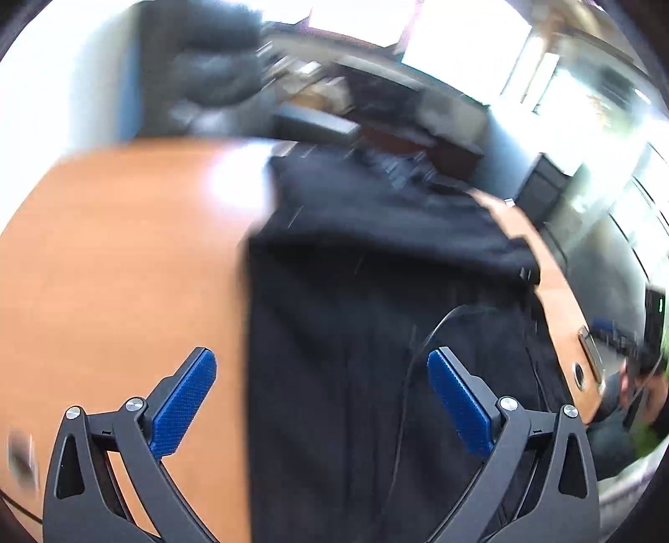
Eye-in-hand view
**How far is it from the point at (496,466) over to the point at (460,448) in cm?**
19.0 centimetres.

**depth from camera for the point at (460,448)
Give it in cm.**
17.3 centimetres.

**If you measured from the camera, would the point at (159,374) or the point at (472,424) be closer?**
The point at (472,424).

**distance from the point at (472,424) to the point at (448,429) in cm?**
15.7 centimetres.

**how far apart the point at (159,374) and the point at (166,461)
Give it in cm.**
6.9 centimetres.

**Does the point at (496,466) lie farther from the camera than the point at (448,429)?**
No.

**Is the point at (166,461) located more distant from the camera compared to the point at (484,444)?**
Yes.

